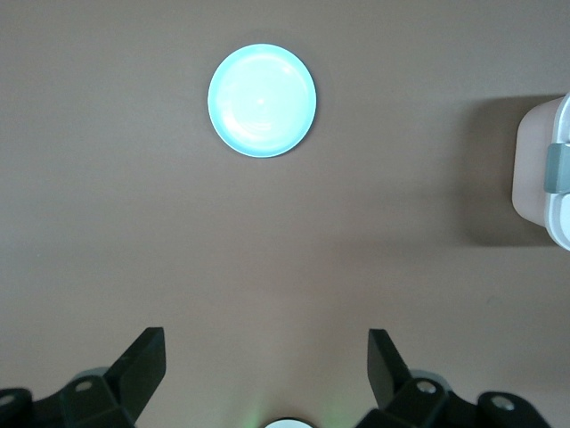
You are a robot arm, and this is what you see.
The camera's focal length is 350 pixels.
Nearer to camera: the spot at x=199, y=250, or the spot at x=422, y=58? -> spot at x=422, y=58
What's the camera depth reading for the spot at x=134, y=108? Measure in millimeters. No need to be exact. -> 620
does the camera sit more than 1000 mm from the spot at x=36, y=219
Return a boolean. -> false
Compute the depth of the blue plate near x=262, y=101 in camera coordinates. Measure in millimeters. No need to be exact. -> 597
